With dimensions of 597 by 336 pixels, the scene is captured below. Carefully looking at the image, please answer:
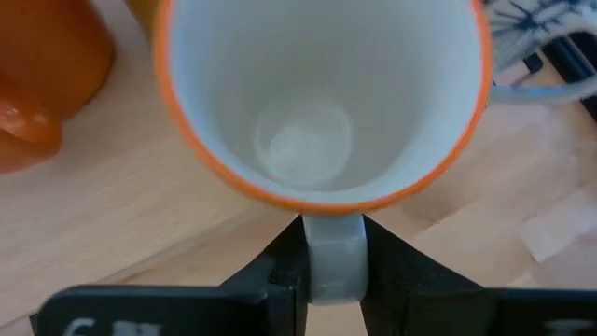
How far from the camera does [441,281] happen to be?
0.198ft

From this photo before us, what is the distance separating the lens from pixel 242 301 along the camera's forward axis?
1.38 inches

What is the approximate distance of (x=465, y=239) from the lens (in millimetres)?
334

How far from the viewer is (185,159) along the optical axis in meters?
0.17

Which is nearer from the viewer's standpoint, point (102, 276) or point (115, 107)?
point (102, 276)

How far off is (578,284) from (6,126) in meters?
0.51

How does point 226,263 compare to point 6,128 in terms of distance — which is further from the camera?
point 226,263

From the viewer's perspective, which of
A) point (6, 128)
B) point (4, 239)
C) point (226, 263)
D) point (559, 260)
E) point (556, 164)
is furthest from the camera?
point (556, 164)

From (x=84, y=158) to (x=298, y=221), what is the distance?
0.464 ft

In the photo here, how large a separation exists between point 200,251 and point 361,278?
0.25 metres

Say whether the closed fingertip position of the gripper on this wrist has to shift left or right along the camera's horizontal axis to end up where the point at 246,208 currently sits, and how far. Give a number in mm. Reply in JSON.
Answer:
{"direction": "left", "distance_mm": 41}

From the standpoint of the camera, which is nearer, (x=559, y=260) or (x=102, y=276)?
(x=102, y=276)

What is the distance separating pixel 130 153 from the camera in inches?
6.72

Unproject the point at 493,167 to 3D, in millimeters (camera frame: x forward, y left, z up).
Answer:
(360, -232, 4)

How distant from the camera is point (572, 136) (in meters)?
0.38

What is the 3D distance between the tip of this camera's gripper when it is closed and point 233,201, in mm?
79

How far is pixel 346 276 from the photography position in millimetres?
82

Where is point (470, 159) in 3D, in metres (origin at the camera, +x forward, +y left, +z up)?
(0.359, -0.203, 0.014)

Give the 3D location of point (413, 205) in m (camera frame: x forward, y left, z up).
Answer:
(0.337, -0.126, -0.039)

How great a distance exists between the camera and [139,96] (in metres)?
0.18

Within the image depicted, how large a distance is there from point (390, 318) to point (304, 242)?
27mm

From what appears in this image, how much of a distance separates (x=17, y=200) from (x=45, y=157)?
4.6cm

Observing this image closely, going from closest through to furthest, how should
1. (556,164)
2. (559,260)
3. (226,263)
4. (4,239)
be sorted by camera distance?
(4,239) → (226,263) → (559,260) → (556,164)

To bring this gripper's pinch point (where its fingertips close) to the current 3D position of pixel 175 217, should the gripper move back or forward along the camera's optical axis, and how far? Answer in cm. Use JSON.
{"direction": "forward", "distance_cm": 5.6}

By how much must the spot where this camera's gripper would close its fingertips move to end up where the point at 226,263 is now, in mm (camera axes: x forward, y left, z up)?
(190, 85, -73)

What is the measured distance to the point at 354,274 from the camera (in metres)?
0.08

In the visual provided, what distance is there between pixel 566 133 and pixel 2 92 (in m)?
0.54
